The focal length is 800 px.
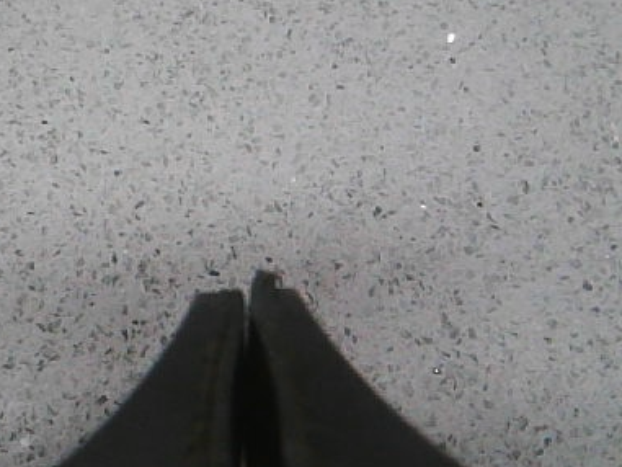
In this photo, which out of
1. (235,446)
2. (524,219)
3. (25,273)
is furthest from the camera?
(524,219)

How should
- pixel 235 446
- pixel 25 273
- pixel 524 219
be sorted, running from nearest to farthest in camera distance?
pixel 235 446, pixel 25 273, pixel 524 219

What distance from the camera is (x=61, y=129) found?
260 millimetres

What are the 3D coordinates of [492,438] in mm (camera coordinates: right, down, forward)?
(53, 60, 249)

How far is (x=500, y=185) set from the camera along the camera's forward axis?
0.885 ft

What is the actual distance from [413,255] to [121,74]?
11.5 cm

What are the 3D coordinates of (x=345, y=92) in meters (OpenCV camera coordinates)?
(0.012, -0.048, 0.273)

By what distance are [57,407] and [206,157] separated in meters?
0.090

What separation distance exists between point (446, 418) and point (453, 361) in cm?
1.7

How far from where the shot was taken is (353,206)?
0.263m

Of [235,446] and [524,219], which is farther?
[524,219]

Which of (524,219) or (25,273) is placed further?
(524,219)

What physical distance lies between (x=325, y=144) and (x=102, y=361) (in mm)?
100

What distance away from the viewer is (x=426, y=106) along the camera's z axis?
0.901 ft

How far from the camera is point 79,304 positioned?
246 mm

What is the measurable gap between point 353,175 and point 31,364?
11.7 cm

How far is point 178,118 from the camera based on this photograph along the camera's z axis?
26.5cm

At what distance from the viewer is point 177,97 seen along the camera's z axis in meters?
0.267

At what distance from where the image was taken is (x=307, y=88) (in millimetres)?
272

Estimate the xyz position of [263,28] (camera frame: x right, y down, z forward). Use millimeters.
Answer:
(-16, -72, 277)

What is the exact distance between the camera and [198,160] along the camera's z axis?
26.2 centimetres

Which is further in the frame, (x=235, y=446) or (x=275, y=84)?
(x=275, y=84)

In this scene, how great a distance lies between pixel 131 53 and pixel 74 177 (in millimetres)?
49
